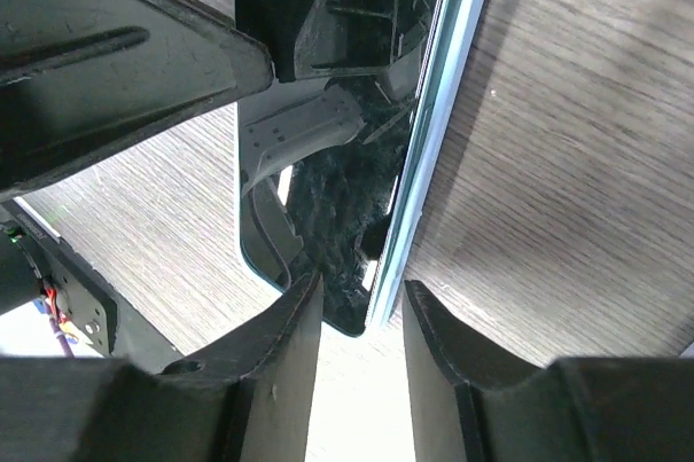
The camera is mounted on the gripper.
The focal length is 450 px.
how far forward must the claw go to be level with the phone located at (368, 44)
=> approximately 4.2 centimeters
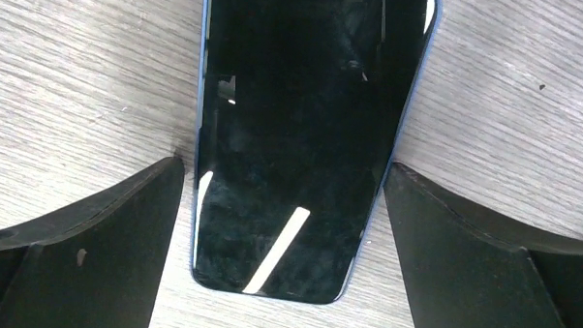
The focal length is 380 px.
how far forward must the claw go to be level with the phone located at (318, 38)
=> approximately 1.7 centimeters
